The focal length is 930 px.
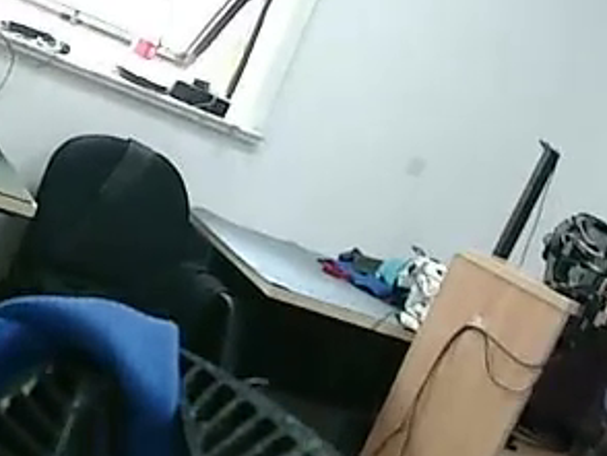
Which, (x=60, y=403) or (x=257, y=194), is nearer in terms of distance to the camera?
(x=60, y=403)

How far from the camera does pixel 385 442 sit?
6.833ft

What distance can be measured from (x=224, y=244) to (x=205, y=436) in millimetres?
1917

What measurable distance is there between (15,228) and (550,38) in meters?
1.58

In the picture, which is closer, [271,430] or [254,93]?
[271,430]

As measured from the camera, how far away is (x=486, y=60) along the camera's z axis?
2.59 meters

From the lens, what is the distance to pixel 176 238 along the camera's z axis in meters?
1.99

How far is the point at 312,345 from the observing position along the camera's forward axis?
2102 mm

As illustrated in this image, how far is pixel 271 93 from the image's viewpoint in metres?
2.35

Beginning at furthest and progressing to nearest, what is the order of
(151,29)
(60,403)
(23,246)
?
1. (151,29)
2. (23,246)
3. (60,403)

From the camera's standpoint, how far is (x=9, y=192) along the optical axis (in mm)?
1592

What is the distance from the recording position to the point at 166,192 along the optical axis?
199.0 cm

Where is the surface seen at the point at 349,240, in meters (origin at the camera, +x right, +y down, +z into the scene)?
(0.125, 0.034, 2.559)

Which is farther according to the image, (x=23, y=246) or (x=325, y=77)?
(x=325, y=77)

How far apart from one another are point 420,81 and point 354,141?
0.782 feet

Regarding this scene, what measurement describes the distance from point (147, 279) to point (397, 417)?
62.5cm

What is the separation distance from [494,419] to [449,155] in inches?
37.49

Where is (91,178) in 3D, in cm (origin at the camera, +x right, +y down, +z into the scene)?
(-44.4, -10.5, 192.0)

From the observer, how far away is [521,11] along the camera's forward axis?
2593 millimetres

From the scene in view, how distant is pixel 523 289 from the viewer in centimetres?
186.4

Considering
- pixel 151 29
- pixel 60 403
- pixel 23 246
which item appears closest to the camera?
pixel 60 403

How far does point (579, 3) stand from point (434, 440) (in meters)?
1.34

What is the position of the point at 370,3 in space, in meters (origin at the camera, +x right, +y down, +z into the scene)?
(0.169, -0.574, 2.411)
